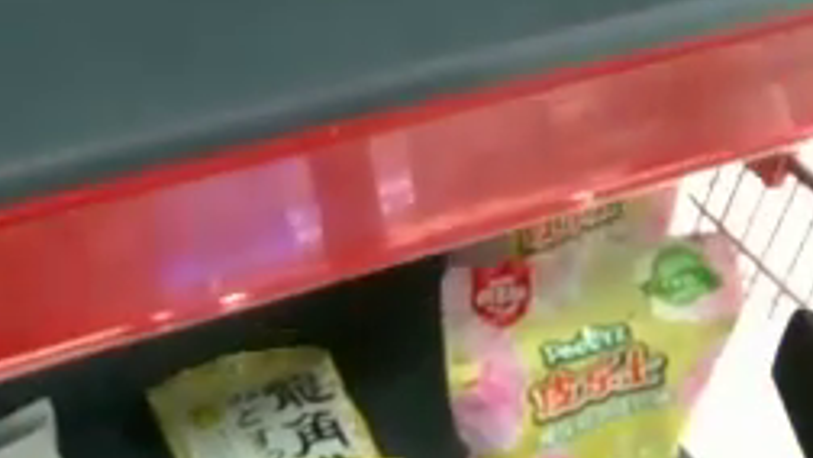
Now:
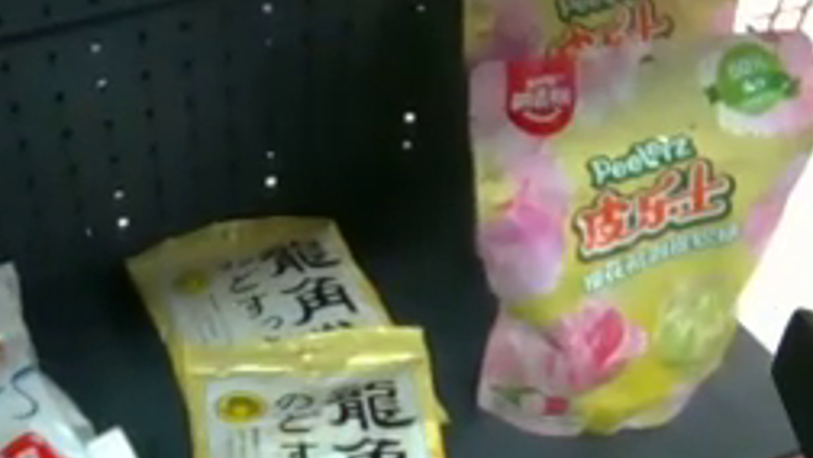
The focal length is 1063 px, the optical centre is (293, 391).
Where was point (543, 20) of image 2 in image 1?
hidden
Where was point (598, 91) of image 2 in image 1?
[549, 288]
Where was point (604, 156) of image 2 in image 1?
[555, 341]
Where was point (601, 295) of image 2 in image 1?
[555, 449]
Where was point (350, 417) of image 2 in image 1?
out of view
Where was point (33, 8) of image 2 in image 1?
hidden
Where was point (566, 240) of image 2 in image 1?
[523, 408]
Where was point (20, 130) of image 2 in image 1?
hidden
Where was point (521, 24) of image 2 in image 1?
hidden
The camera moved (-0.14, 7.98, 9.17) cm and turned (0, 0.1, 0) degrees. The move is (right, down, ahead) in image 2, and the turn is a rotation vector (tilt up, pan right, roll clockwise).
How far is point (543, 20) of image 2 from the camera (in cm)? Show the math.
Match in image 1: hidden, so can't triangulate
Depth by eye ≈ 57.9 cm
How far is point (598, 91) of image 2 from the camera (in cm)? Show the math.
Match in image 1: (549, 288)
Lens distortion: small
Corrected for the turn = (549, 288) rotated by (0, -0.1, 0) degrees = (547, 288)
Parallax in y = 288 - 91 = 197 px
Pixels from centre = 288 - 391 = -103 px
Depth = (focal length · move down - pixels from centre · move ahead) / parallax = (1063 · 7.98 - (-103) · 9.17) / 197 = (8482.74 - (-944.51)) / 197 = 9427.25 / 197 = 47.9 cm
